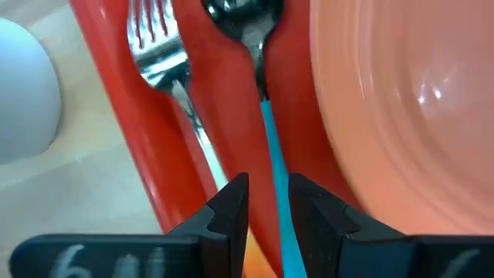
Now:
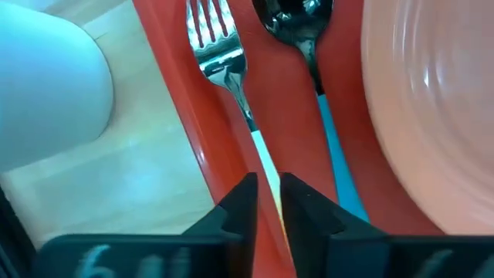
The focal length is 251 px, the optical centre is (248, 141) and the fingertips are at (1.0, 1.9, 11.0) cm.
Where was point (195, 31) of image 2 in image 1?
[135, 32]
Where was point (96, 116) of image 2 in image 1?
[43, 126]
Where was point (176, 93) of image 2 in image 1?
[118, 103]
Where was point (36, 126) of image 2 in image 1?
out of view
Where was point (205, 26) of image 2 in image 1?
[146, 27]
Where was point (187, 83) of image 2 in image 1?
[130, 92]
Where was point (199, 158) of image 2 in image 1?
[144, 175]
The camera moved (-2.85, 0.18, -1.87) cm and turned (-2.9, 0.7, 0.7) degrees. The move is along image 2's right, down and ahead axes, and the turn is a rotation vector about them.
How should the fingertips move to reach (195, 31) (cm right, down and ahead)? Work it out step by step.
Match in image 1: (135, 32)
Lens distortion: small
Corrected for the turn = (135, 32) rotated by (2.9, -0.7, -0.7) degrees = (127, 17)
Disparity in x = 127 - 195 = -68 px
Pixels from centre = 127 - 248 = -121 px
Depth = (focal length * move right - pixels from centre * move ahead) / disparity = (251 * (-2.85) - (-121) * (-1.87)) / (-68) = (-715.35 - 226.27) / (-68) = -941.62 / (-68) = 13.8 cm
Right of the camera = (x - centre x) * depth / focal length = (195 - 248) * 13.8 / 251 = -2.9 cm
Down from the camera = (y - centre y) * depth / focal length = (31 - 141) * 13.8 / 251 = -6.0 cm
From the fingertips = (right, down, depth) - fingertips = (-2.9, -6.0, 13.8) - (1.0, 1.9, 11.0) = (-3.9, -7.9, 2.8) cm
Between the fingers? no
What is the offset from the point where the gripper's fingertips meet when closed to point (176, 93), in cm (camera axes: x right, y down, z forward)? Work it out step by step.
Match in image 1: (118, 103)
Lens distortion: small
Corrected for the turn = (118, 103) rotated by (2.9, -0.7, -0.7) degrees = (112, 91)
Disparity in x = 112 - 176 = -64 px
Pixels from centre = 112 - 248 = -136 px
Depth = (focal length * move right - pixels from centre * move ahead) / disparity = (251 * (-2.85) - (-136) * (-1.87)) / (-64) = (-715.35 - 254.32) / (-64) = -969.67 / (-64) = 15.2 cm
Right of the camera = (x - centre x) * depth / focal length = (176 - 248) * 15.2 / 251 = -4.4 cm
Down from the camera = (y - centre y) * depth / focal length = (93 - 141) * 15.2 / 251 = -2.9 cm
From the fingertips = (right, down, depth) - fingertips = (-4.4, -2.9, 15.2) - (1.0, 1.9, 11.0) = (-5.4, -4.8, 4.2) cm
Between the fingers? no
